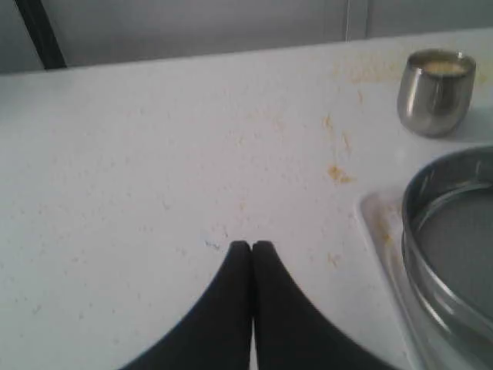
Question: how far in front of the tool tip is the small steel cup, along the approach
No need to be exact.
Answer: 29 centimeters

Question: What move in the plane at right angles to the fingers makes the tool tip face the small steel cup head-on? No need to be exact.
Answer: right 19 centimeters / up 1 centimeter

